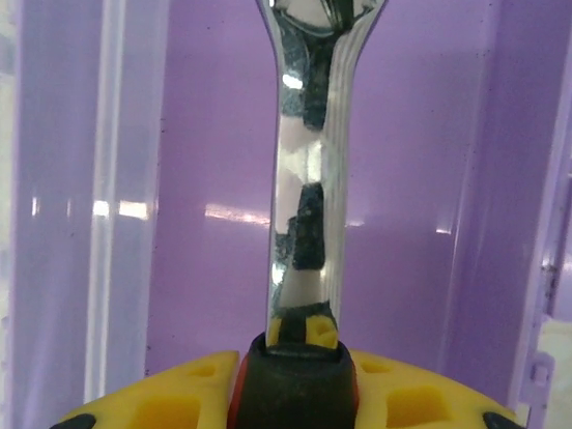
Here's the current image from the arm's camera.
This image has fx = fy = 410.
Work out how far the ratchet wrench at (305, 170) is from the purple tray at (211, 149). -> Approx. 0.126 meters
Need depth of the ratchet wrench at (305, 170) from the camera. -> Approx. 0.067 meters
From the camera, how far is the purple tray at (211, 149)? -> Approx. 0.185 meters
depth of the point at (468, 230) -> Approx. 0.162 meters
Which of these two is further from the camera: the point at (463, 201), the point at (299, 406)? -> The point at (463, 201)
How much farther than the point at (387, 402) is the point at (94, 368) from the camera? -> Approx. 0.140 meters
